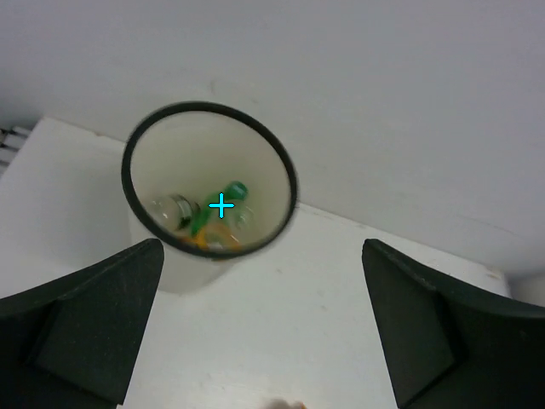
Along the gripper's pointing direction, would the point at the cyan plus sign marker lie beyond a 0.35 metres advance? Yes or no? No.
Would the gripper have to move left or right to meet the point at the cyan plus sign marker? Left.
